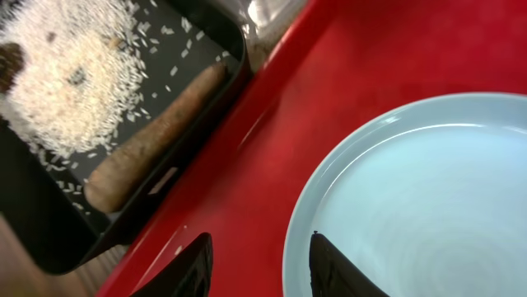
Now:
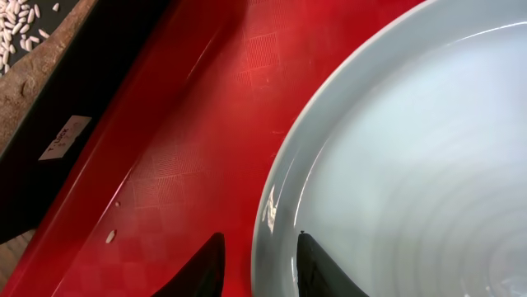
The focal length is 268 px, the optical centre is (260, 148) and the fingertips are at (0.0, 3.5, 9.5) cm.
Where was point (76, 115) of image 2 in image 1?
[173, 167]
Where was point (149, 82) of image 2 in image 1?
[218, 147]
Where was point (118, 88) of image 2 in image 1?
[197, 150]
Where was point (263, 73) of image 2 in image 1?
[289, 145]
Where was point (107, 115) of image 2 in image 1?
[190, 167]
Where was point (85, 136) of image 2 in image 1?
[173, 180]
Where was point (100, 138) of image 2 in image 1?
[182, 181]
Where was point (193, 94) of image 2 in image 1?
[243, 154]
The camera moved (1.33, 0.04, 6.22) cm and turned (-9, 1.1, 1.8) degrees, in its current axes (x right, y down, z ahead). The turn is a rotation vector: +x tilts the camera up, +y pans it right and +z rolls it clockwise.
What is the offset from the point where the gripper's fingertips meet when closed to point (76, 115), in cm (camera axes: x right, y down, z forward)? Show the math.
Same point in image 1: (173, 167)
Lens distortion: small
With the camera's turn undone = (173, 167) rotated by (9, -1.1, -1.8) degrees = (167, 128)
Shift in x = 167 − 76 = 91 px
Pixels from centre = 167 − 260 = -93 px
Depth = (focal length × move right − pixels from centre × move ahead) ÷ shift = (268 × 1.33 − (-93) × 6.22) ÷ 91 = (356.44 − (-578.46)) ÷ 91 = 934.9 ÷ 91 = 10.3 cm
Right of the camera = (x − centre x) × depth ÷ focal length = (76 − 260) × 10.3 ÷ 268 = -7.1 cm
Down from the camera = (y − centre y) × depth ÷ focal length = (115 − 148) × 10.3 ÷ 268 = -1.3 cm
From the fingertips = (right, down, depth) − fingertips = (-7.1, -1.3, 10.3) − (0.0, 3.5, 9.5) = (-7.1, -4.8, 0.8) cm
Between the fingers? no
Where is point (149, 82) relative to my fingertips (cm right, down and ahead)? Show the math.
Same point in image 1: (218, 147)
Lens distortion: small
With the camera's turn undone = (218, 147) rotated by (9, -1.1, -1.8) degrees = (211, 106)
Shift in x = 211 − 149 = 62 px
Pixels from centre = 211 − 260 = -49 px
Depth = (focal length × move right − pixels from centre × move ahead) ÷ shift = (268 × 1.33 − (-49) × 6.22) ÷ 62 = (356.44 − (-304.78)) ÷ 62 = 661.22 ÷ 62 = 10.7 cm
Right of the camera = (x − centre x) × depth ÷ focal length = (149 − 260) × 10.7 ÷ 268 = -4.4 cm
Down from the camera = (y − centre y) × depth ÷ focal length = (82 − 148) × 10.7 ÷ 268 = -2.6 cm
From the fingertips = (right, down, depth) − fingertips = (-4.4, -2.6, 10.7) − (0.0, 3.5, 9.5) = (-4.4, -6.1, 1.2) cm
Between the fingers? no
